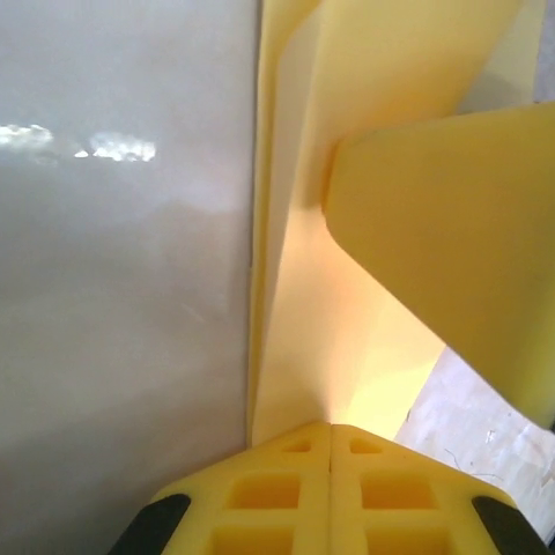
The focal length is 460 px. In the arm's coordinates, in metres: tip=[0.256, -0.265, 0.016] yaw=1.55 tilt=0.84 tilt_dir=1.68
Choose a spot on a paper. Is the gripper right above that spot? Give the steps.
Paper: at (312, 335)
Where the gripper would land: (316, 438)
Error right in the picture ≈ -0.004 m
Error up in the picture ≈ 0.027 m
Picture right, in the arm's axes = (cos(yaw), sin(yaw)) = (cos(1.55), sin(1.55)) = (0.021, 1.000)
Picture up, in the arm's axes = (-sin(yaw), cos(yaw)) = (-1.000, 0.021)
Move = error right × picture right + error up × picture up = -0.004 × (0.021, 1.000) + 0.027 × (-1.000, 0.021) = (-0.027, -0.003) m
New position = tip + move = (0.256, -0.265) + (-0.027, -0.003) = (0.229, -0.268) m
Distance to move = √((-0.027)² + (-0.003)²) = 0.027 m
Lined up (within 0.02 m)? 0.027 ≥ 0.02, so no
